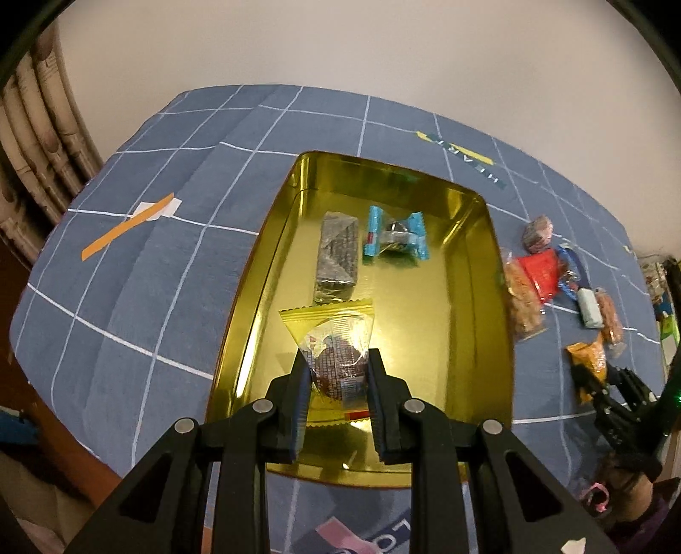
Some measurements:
Do you have the dark wrapped bar in sight?
yes
Between the point at [536, 272] and the point at [186, 113], what's closest to the camera?
the point at [536, 272]
closer one? the gold-lined toffee tin near [476, 341] / the point at [328, 175]
the gold-lined toffee tin near [476, 341]
Range to the blue-ended candy (m)?
0.205 m
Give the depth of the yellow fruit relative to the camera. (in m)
not in the image
What's the z-distance of the point at [216, 229] from the camera (m)?
0.216 m
